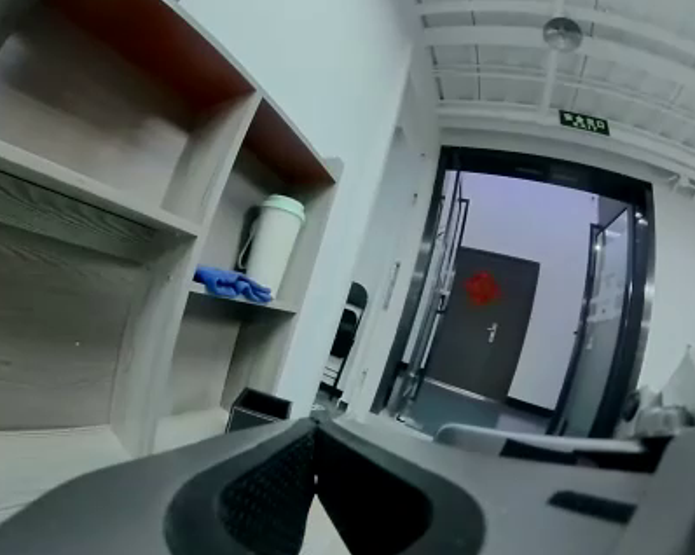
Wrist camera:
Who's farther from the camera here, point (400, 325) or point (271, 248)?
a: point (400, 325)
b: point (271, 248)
a: point (400, 325)
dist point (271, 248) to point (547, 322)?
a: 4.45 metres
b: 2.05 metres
a: 4.45 metres
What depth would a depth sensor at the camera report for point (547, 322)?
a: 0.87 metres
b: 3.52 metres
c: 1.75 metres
b: 3.52 metres
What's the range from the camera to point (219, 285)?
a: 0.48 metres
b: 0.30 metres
b: 0.30 metres
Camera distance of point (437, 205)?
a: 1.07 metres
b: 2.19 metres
b: 2.19 metres
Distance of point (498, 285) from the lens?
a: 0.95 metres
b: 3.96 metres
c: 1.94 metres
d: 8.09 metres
b: 3.96 metres
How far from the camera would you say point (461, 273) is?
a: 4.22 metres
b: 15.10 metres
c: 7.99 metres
a: 4.22 metres
